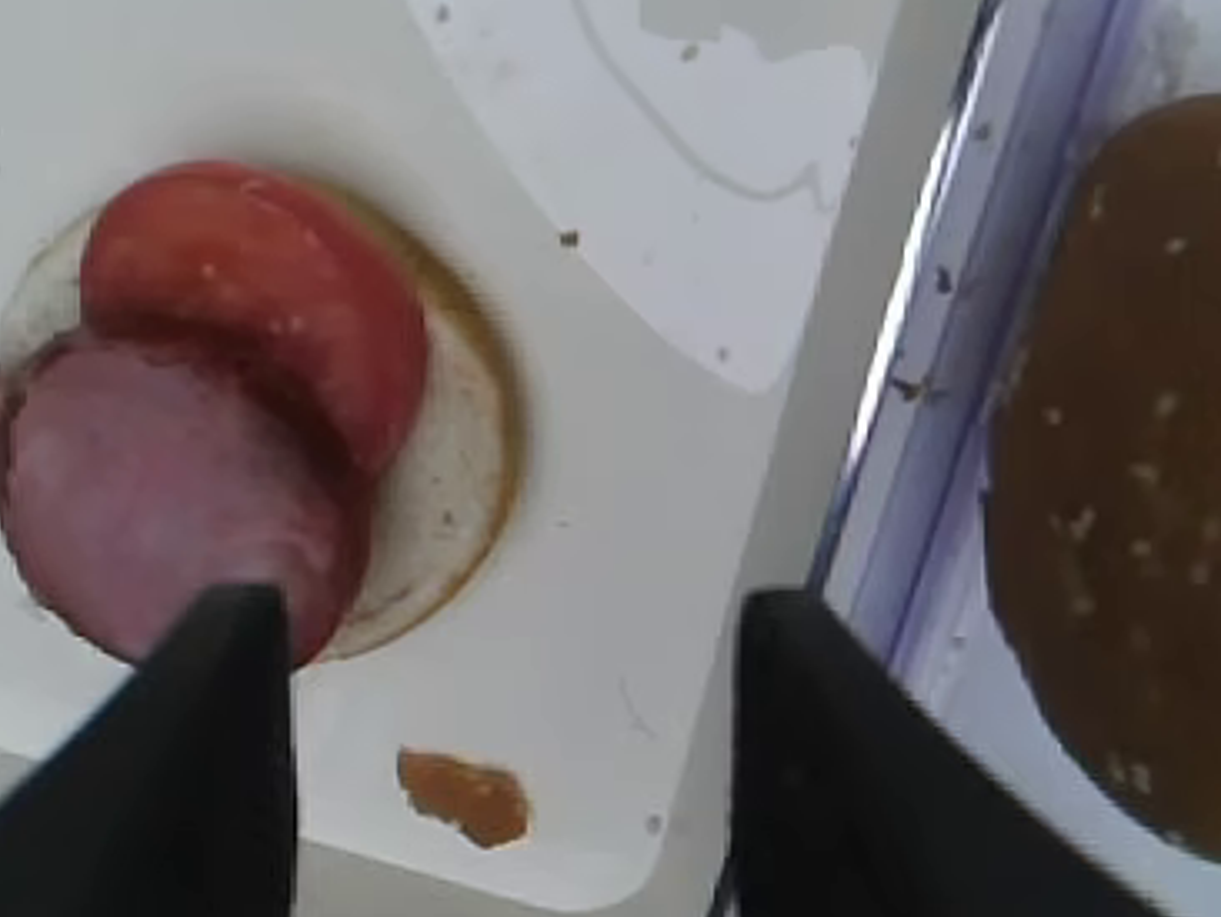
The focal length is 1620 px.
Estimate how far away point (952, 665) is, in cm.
27.1
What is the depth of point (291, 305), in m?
0.240
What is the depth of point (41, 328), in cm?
26.1
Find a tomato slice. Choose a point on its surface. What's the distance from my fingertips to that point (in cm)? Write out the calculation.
Where the fingertips would meet: pixel (513, 716), depth ≈ 11.9 cm
Tomato slice: pixel (228, 248), depth ≈ 23.8 cm
Ahead = object depth - fingertip depth = 23.8 - 11.9 = 11.9 cm
Right of the fingertips ≈ -4.2 cm
Down from the fingertips ≈ -3.6 cm
Straight-line distance = sqrt(ahead^2 + right^2 + down^2) = sqrt(11.9^2 + (-4.2)^2 + (-3.6)^2) = 13.1 cm
